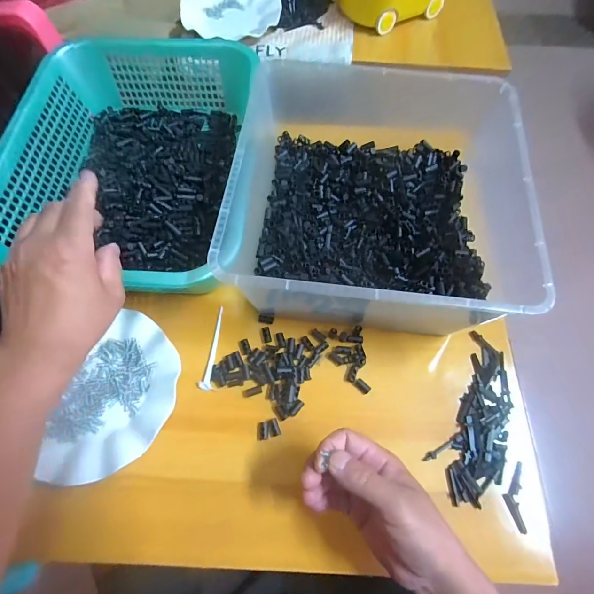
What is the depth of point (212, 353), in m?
0.423
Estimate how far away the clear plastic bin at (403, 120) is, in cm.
43.5
